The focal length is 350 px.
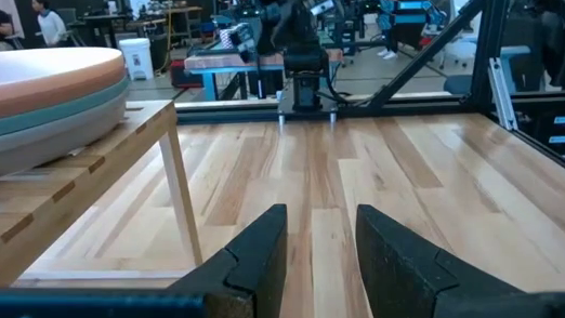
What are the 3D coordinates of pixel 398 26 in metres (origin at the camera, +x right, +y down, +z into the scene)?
(0.611, -0.695, 1.811)

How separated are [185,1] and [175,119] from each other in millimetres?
4516

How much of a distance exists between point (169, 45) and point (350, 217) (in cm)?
453.7

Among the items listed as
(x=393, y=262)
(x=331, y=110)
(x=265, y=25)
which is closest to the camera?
(x=393, y=262)

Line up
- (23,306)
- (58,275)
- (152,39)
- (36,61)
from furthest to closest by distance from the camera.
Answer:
(152,39) → (58,275) → (36,61) → (23,306)

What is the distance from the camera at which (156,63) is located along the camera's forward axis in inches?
178.59

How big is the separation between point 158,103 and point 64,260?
224mm

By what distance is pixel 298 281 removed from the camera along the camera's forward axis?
0.322 meters

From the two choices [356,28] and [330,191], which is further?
[356,28]

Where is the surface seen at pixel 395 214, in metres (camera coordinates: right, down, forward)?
(0.133, 0.066, 0.408)

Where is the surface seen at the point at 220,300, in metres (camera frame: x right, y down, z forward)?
(-0.006, 0.014, 0.035)

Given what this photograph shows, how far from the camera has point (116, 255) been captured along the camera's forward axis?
377 millimetres

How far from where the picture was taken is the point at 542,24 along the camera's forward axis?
6.033 ft

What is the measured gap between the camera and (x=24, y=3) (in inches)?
125.84

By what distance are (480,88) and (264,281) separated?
786mm

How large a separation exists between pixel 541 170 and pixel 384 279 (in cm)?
52.5

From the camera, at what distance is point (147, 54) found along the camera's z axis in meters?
4.380

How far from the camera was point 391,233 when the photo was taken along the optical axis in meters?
0.083

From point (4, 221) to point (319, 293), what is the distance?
242 millimetres

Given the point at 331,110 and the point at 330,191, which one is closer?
the point at 330,191

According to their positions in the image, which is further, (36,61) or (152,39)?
(152,39)

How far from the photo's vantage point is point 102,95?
0.195 meters

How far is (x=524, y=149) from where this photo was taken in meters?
0.541
